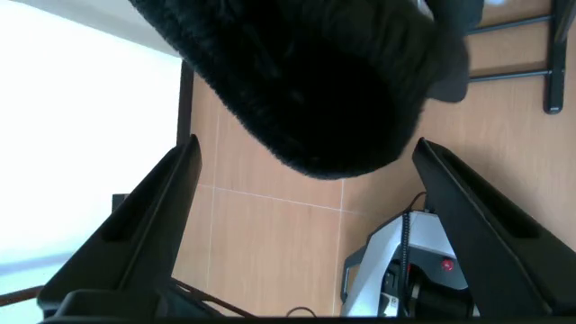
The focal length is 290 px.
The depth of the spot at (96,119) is 1.55 metres.
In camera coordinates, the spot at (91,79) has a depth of 1.50 metres.
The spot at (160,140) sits 1.83 metres from the camera.
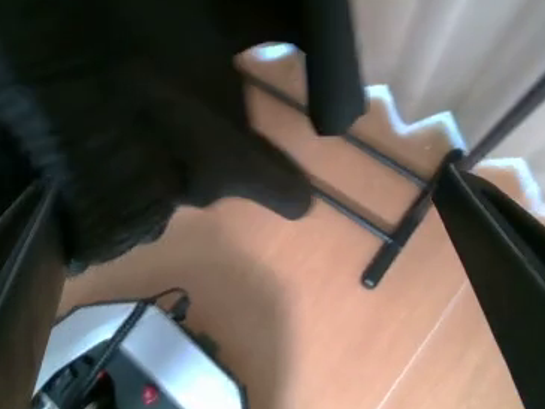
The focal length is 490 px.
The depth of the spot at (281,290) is 1.22 metres.
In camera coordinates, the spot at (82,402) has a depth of 0.93 metres.
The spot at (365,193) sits 1.27 metres from the camera.
